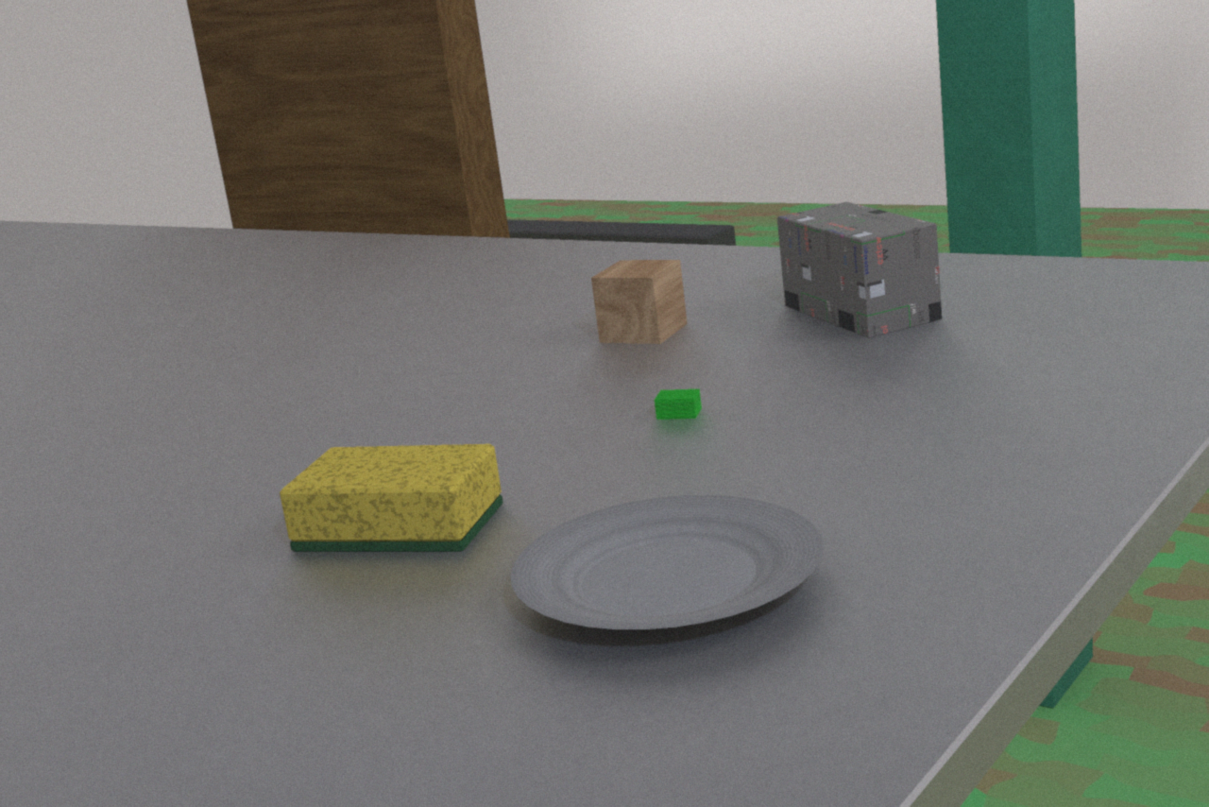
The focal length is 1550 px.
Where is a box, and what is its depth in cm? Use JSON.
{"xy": [860, 267], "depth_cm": 111.0}
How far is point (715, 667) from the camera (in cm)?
68.8
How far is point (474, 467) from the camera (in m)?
0.865
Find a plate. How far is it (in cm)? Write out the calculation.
Location: (667, 562)
Edge pixels: (511, 576), (822, 548)
Size in the image = sqrt((822 - 511)^2 + (576 - 548)^2) = 312 px
Physical size: about 15.5 cm
Depth = focal length * physical size / size in the image = 1550 * 15.5 / 312 = 77.0 cm
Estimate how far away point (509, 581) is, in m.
0.802
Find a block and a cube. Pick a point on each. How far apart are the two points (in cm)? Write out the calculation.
Block: at (677, 403), depth: about 100.6 cm
Cube: at (639, 301), depth: about 117.3 cm
Offset across the image: about 8.0 cm
Depth offset = 117.3 - 100.6 = 16.7 cm
Total distance = sqrt(offset across the image^2 + depth offset^2) = sqrt(8.0^2 + 16.7^2) = 18.5 cm
